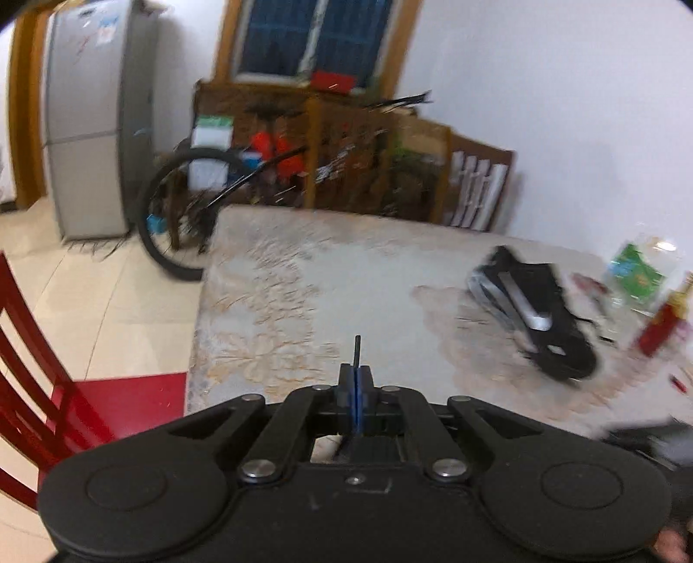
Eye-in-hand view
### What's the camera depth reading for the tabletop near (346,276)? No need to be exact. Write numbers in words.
Fifty-three centimetres

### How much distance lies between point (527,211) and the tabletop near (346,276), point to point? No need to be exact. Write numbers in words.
One hundred twenty-four centimetres

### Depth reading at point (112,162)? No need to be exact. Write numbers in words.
One hundred twenty-six centimetres

